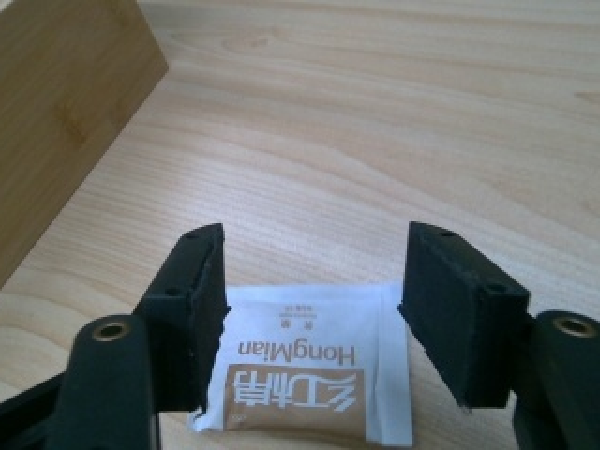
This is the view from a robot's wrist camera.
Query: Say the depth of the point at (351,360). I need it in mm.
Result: 133 millimeters
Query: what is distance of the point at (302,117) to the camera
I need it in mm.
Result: 199 millimeters
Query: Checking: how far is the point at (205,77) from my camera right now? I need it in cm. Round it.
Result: 23 centimeters
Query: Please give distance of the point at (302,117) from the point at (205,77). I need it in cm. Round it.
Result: 7 centimeters
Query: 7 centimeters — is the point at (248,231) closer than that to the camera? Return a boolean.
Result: False
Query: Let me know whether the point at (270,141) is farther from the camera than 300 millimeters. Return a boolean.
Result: False
